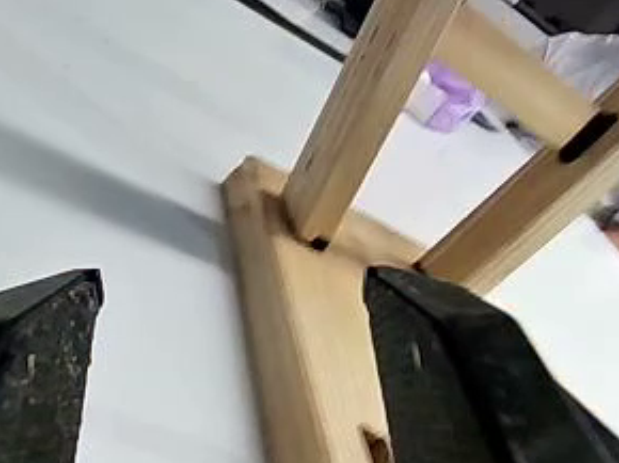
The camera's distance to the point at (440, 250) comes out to 0.336 m.
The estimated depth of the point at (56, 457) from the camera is 0.078 m.
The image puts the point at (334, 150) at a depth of 0.284 m.
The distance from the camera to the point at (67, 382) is 0.082 m.
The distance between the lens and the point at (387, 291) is 0.094 m.
